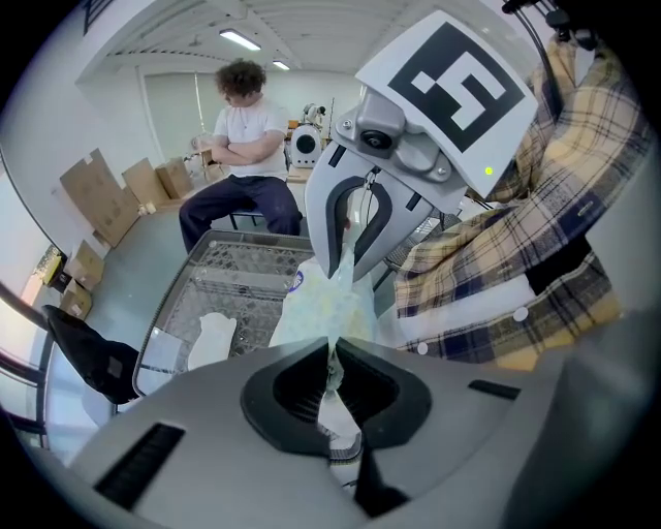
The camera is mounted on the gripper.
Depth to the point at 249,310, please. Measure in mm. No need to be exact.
400 millimetres, roughly.
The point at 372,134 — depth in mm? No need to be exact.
The camera is 80 millimetres from the point at 372,134.
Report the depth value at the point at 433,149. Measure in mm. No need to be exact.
The depth is 81 millimetres.
